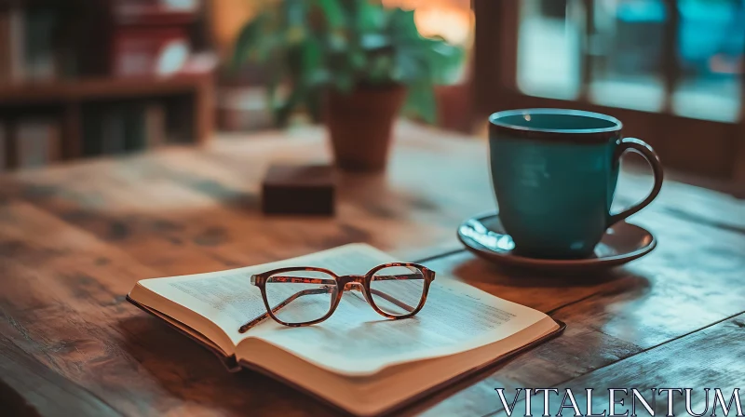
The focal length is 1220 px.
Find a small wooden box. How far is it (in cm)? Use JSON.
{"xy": [299, 190], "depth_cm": 121.2}
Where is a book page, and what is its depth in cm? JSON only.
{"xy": [400, 338], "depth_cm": 84.4}
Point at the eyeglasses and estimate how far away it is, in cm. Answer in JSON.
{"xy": [330, 287], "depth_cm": 89.4}
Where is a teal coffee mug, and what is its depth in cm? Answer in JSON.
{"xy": [560, 178], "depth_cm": 97.9}
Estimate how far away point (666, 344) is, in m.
0.876
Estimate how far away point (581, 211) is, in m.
0.988
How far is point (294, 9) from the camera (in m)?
1.381
